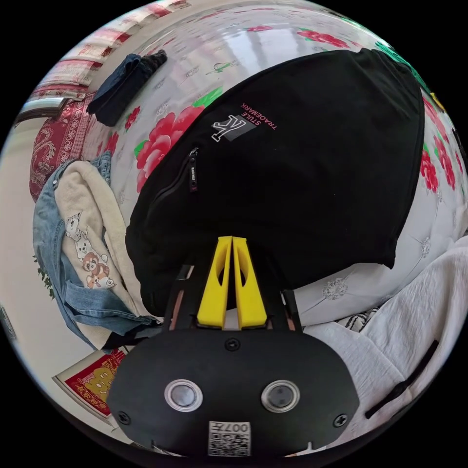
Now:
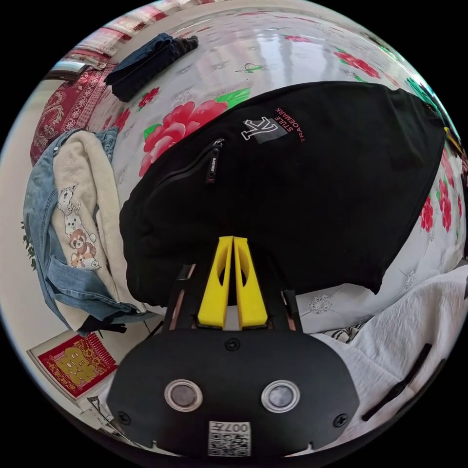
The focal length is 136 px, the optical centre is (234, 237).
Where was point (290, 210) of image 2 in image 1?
[280, 197]
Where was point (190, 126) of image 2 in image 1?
[174, 135]
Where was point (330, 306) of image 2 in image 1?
[346, 289]
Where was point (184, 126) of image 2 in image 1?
[169, 137]
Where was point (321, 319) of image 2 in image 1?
[337, 305]
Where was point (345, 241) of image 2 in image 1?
[346, 217]
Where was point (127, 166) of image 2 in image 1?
[125, 186]
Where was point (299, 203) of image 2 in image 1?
[287, 187]
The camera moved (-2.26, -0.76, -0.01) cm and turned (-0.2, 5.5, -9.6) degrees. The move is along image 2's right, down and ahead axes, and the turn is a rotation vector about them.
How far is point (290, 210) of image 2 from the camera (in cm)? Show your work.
Match in image 1: (280, 197)
Lens distortion: small
Without the rotation = (280, 197) rotated by (0.2, -5.5, 9.6) degrees = (272, 205)
Parallax in x = 272 - 290 = -18 px
Pixels from centre = 272 - 234 = 38 px
Depth = (focal length * move right - pixels from centre * move ahead) / parallax = (136 * (-2.26) - 38 * (-0.01)) / (-18) = (-307.36 - (-0.38)) / (-18) = -306.98 / (-18) = 17.1 cm
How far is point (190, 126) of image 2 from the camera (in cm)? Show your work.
Match in image 1: (174, 135)
Lens distortion: too large to triangulate
Estimated depth ≈ 20.9 cm
